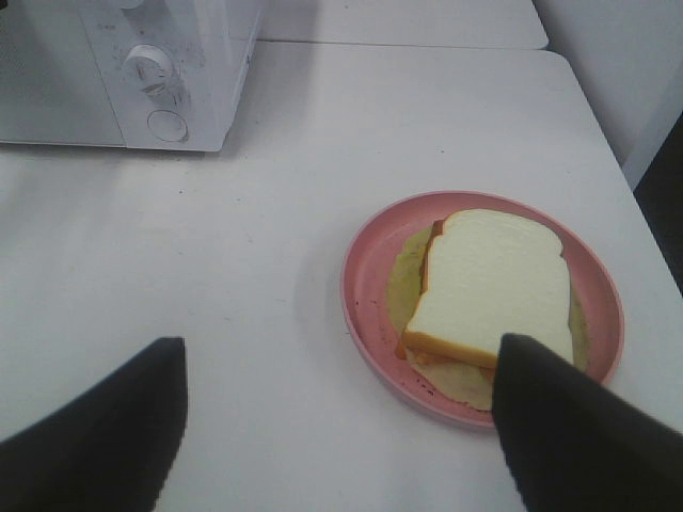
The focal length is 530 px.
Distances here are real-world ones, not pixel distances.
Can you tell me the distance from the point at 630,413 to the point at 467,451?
11.48 inches

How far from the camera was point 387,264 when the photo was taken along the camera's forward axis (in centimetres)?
44.1

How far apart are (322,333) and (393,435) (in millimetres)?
92

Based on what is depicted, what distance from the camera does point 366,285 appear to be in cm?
43.0

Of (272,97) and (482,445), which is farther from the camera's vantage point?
(272,97)

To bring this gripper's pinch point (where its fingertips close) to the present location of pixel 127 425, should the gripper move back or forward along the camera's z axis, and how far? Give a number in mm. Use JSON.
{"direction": "back", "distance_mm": 32}

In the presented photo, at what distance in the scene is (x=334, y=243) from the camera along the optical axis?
1.537ft

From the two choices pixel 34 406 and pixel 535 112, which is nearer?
pixel 34 406

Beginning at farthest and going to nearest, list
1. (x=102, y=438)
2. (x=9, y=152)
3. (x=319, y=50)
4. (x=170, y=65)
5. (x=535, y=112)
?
1. (x=319, y=50)
2. (x=535, y=112)
3. (x=9, y=152)
4. (x=170, y=65)
5. (x=102, y=438)

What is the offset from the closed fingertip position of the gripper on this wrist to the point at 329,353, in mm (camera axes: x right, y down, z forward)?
(-9, 57, 276)

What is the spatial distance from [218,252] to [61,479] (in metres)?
0.40

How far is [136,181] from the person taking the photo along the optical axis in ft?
1.70

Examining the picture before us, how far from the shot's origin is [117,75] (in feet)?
1.52

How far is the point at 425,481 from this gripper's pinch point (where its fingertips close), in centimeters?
25.6

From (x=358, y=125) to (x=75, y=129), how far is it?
0.28 meters

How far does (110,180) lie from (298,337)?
255mm

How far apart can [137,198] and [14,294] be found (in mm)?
129

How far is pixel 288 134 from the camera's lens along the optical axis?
57.0 cm

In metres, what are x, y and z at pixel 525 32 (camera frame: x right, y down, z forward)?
(0.250, -0.274, 0.727)

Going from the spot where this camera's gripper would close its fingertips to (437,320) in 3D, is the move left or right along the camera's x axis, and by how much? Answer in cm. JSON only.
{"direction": "right", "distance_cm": 6.4}

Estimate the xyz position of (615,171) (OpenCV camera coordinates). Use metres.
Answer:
(0.277, -0.065, 0.543)

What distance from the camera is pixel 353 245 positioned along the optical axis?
42.8 cm

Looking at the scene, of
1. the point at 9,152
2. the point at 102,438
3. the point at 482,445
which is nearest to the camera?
the point at 102,438

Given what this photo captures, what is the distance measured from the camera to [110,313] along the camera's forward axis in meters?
0.42

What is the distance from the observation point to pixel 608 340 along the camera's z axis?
0.39m

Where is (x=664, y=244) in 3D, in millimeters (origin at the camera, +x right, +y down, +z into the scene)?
(365, 11, 608)

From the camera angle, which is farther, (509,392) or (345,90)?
(345,90)
